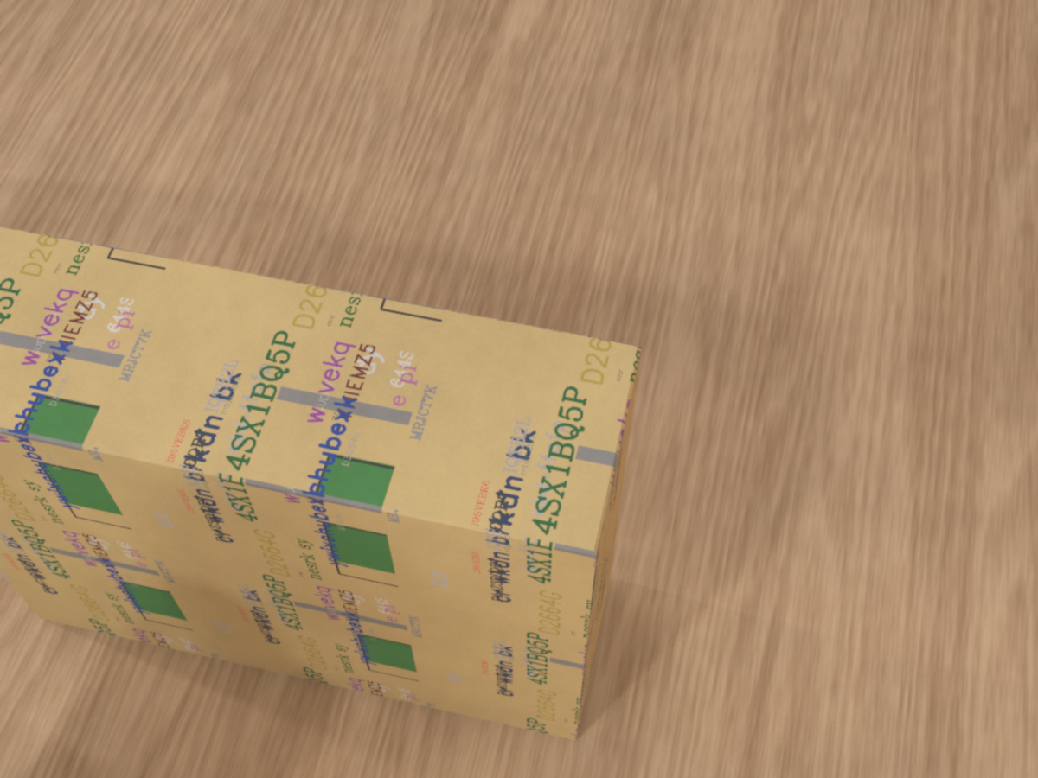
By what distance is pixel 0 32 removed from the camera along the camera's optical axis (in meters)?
0.631

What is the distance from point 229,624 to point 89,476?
9.9cm

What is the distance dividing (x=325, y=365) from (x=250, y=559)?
0.221 ft

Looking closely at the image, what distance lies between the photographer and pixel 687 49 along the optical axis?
2.042 feet

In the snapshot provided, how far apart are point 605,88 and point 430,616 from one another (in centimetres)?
32.3

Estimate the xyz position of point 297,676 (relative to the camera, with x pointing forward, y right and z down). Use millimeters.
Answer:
(454, -79, 103)

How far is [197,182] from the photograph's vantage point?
579 millimetres

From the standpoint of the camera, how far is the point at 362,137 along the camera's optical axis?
0.593 metres

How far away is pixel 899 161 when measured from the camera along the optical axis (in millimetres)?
583

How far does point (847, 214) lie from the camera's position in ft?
1.860

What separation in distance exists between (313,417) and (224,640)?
141 mm

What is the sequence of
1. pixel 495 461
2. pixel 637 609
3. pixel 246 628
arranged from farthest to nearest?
pixel 637 609, pixel 246 628, pixel 495 461

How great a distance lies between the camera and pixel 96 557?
0.397m

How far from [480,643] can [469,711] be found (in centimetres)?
7.1

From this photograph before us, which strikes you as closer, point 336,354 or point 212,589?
point 336,354

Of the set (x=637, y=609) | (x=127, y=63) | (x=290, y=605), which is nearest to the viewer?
(x=290, y=605)

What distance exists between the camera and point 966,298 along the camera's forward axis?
1.779ft

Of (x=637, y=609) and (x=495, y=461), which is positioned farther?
(x=637, y=609)

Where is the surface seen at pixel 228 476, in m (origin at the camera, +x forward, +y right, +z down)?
(0.323, -0.074, 0.022)

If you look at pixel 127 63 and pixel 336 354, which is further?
pixel 127 63

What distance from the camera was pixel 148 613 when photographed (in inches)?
17.02

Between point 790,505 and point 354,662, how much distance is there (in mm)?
179

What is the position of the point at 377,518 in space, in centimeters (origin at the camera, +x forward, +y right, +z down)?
(32.2, -3.6, 3.3)
